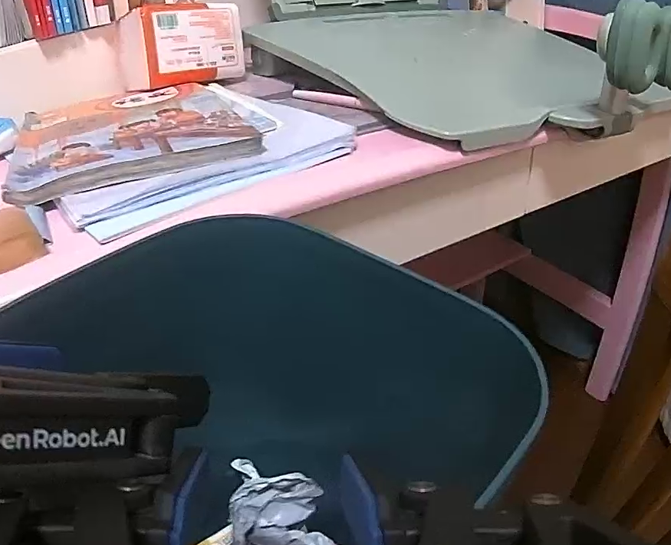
the spot at (104, 453) depth value: 11.2 centimetres
camera-to-spot at (507, 297) distance: 139.4 centimetres
the spot at (499, 271) depth estimate: 138.7 centimetres
estimated depth of the spot at (547, 221): 120.5 centimetres
